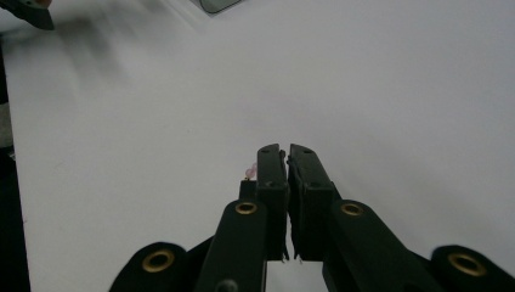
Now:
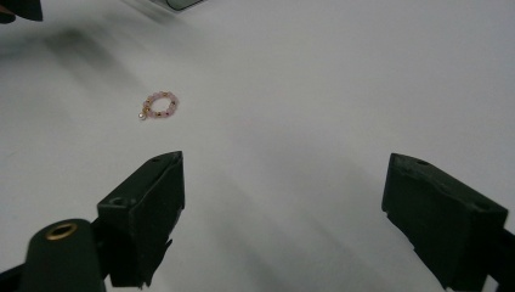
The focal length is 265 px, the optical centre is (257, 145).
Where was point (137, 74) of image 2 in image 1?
[169, 89]
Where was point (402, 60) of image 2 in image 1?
[441, 106]
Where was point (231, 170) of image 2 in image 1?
hidden
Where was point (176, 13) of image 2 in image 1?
[211, 17]
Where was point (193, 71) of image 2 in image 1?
[221, 92]
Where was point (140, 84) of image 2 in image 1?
[171, 101]
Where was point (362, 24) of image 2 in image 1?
[405, 52]
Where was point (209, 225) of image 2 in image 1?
hidden
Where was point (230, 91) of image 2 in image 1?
[254, 122]
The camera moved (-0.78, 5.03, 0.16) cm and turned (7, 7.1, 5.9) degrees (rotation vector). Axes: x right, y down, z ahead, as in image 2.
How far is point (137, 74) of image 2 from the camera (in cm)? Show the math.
Match in image 1: (169, 89)
Lens distortion: small
Without the rotation = (169, 89) rotated by (-7, -7.1, -5.9) degrees = (129, 131)
Shift in y = 131 - 74 = 57 px
Pixels from centre = 131 - 145 = -14 px
Depth = (focal length * move down - pixels from centre * move ahead) / shift = (265 * 5.03 - (-14) * 0.16) / 57 = (1332.95 - (-2.24)) / 57 = 1335.19 / 57 = 23.4 cm
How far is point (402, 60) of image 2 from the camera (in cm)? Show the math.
Match in image 1: (441, 106)
Lens distortion: small
Without the rotation = (441, 106) rotated by (-7, -7.1, -5.9) degrees = (391, 125)
Shift in y = 125 - 60 = 65 px
Pixels from centre = 125 - 145 = -20 px
Depth = (focal length * move down - pixels from centre * move ahead) / shift = (265 * 5.03 - (-20) * 0.16) / 65 = (1332.95 - (-3.2)) / 65 = 1336.15 / 65 = 20.6 cm
